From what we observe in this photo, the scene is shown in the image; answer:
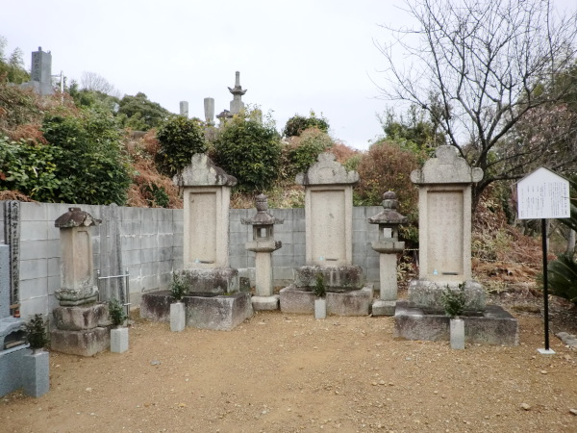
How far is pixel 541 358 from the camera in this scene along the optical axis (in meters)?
4.34

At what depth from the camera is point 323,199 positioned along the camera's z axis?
710cm

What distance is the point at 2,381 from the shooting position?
3756 millimetres

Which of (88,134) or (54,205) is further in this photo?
(88,134)

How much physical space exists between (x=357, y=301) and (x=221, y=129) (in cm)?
920

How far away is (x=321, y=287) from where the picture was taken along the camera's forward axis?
20.7ft

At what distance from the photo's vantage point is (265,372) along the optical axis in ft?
13.9

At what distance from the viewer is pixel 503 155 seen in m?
9.77

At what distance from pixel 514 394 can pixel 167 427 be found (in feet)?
9.97

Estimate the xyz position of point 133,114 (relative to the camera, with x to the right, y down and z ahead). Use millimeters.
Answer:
(-9405, -6144, 23734)

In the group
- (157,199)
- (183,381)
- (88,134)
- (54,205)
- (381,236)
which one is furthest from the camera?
(157,199)

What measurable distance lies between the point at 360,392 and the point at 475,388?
1.07 metres

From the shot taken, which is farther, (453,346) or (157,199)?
(157,199)

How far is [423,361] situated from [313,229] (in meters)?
3.35

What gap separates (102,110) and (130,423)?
8230 millimetres

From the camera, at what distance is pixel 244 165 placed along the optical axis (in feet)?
40.0

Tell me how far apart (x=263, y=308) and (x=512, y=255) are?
6.23m

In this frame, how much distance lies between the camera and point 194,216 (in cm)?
673

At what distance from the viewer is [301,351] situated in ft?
15.9

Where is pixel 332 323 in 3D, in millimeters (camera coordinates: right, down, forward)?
(667, 1634, 5973)

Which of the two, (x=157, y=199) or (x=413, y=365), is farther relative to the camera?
(x=157, y=199)

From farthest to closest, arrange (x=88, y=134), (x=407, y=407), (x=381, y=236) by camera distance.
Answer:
(x=88, y=134) → (x=381, y=236) → (x=407, y=407)

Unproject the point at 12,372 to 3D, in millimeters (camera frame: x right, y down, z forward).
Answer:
(-2696, 1524, 3822)
